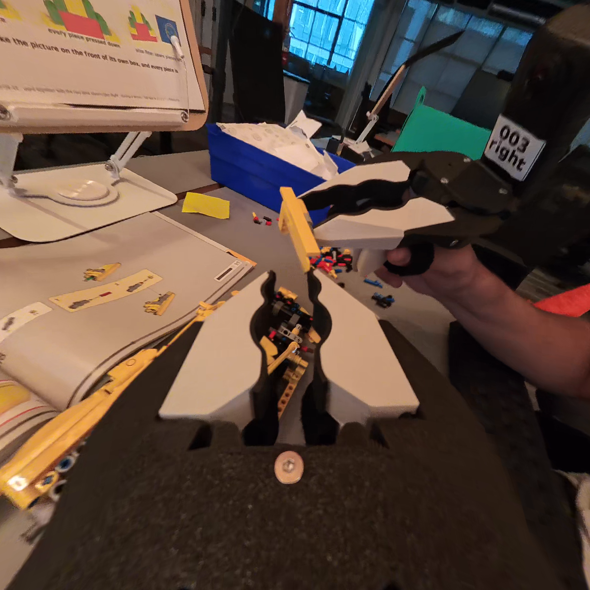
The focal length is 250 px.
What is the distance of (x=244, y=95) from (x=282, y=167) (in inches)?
37.64

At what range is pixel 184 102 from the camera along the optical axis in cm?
34.9

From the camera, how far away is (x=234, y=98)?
1.087 meters

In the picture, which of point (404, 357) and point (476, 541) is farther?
point (404, 357)

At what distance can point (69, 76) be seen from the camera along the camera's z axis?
24.1cm

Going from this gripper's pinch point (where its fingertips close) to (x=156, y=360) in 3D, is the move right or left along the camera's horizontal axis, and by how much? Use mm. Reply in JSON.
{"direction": "left", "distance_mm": 44}

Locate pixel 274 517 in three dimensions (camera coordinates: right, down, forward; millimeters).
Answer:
(-4, 39, 43)

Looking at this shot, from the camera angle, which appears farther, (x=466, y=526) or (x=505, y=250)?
(x=505, y=250)

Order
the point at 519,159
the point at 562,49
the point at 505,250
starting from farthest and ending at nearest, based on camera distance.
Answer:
1. the point at 505,250
2. the point at 519,159
3. the point at 562,49

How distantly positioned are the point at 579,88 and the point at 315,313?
174 millimetres

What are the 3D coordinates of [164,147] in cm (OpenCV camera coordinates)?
(-108.2, -122.7, 205.7)

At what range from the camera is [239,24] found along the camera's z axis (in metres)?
0.995

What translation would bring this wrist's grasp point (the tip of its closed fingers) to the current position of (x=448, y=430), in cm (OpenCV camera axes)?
(3.7, 4.7, -9.3)

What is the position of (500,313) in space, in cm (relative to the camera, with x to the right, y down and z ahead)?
(22.8, 2.1, 27.6)

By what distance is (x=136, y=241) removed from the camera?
0.334 m

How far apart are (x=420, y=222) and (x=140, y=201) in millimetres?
426

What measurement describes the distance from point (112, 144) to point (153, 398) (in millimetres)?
2696

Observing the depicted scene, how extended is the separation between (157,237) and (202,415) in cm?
35.3

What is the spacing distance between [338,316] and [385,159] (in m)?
0.159

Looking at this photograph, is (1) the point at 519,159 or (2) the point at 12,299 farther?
(2) the point at 12,299

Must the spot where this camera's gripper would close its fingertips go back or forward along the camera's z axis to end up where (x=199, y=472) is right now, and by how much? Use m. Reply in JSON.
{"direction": "back", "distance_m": 0.104}

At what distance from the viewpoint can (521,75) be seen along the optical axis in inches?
5.70

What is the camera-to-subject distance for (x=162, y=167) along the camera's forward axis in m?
0.515

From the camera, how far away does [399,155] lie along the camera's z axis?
197 millimetres

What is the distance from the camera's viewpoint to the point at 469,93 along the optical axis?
15.889ft

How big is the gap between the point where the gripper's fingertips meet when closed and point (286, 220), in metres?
0.035

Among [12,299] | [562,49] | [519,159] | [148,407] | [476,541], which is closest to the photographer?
[476,541]
